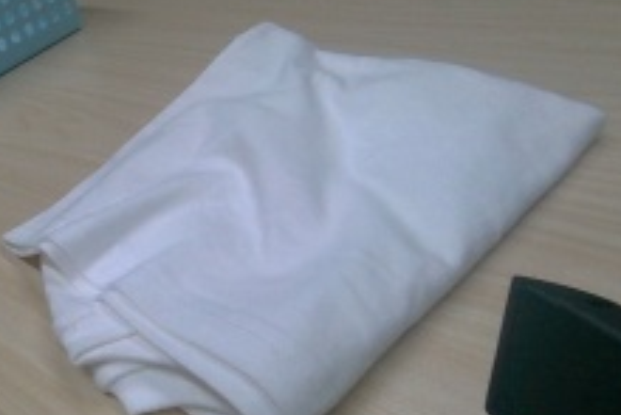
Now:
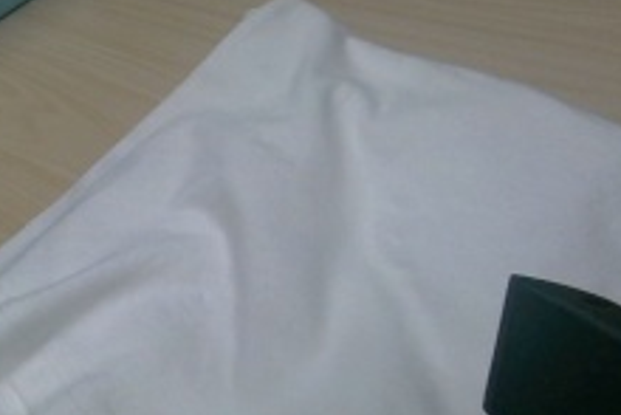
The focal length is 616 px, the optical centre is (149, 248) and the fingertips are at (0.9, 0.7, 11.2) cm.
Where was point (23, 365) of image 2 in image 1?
[93, 264]
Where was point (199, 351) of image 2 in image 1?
[233, 237]
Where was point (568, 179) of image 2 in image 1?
[486, 111]
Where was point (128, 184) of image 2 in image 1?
[160, 147]
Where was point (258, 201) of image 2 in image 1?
[265, 142]
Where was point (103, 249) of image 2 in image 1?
[149, 184]
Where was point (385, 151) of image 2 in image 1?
[354, 110]
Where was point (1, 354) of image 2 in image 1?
[78, 254]
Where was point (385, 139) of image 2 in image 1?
[353, 103]
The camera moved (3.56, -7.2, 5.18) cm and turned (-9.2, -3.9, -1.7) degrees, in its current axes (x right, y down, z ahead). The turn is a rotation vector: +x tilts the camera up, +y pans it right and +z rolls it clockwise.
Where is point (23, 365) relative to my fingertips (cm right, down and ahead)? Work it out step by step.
In image 1: (93, 264)
Lens distortion: small
Corrected for the turn = (93, 264) rotated by (9.2, 3.9, 1.7) degrees = (136, 164)
Parallax in y = 164 − 365 = -201 px
Pixels from centre = 164 − 248 = -84 px
Depth = (focal length × move down − pixels from centre × move ahead) / parallax = (616 × (-7.2) − (-84) × 5.18) / (-201) = (-4435.2 − (-435.12)) / (-201) = -4000.08 / (-201) = 19.9 cm
Right of the camera = (x − centre x) × depth / focal length = (23 − 149) × 19.9 / 616 = -4.1 cm
Down from the camera = (y − centre y) × depth / focal length = (365 − 248) × 19.9 / 616 = 3.8 cm
From the fingertips = (right, down, depth) − fingertips = (-4.1, 3.8, 19.9) − (0.9, 0.7, 11.2) = (-5.0, 3.1, 8.7) cm
Is that point where the fingertips would close? no
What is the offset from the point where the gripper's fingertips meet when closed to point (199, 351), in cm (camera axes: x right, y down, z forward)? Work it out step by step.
In image 1: (233, 237)
Lens distortion: small
Corrected for the turn = (233, 237) rotated by (9.2, 3.9, 1.7) degrees = (280, 139)
Parallax in y = 139 − 351 = -212 px
Pixels from centre = 139 − 248 = -109 px
Depth = (focal length × move down − pixels from centre × move ahead) / parallax = (616 × (-7.2) − (-109) × 5.18) / (-212) = (-4435.2 − (-564.62)) / (-212) = -3870.58 / (-212) = 18.3 cm
Right of the camera = (x − centre x) × depth / focal length = (199 − 149) × 18.3 / 616 = 1.5 cm
Down from the camera = (y − centre y) × depth / focal length = (351 − 248) × 18.3 / 616 = 3.1 cm
From the fingertips = (right, down, depth) − fingertips = (1.5, 3.1, 18.3) − (0.9, 0.7, 11.2) = (0.6, 2.4, 7.1) cm
Is that point where the fingertips would close? no
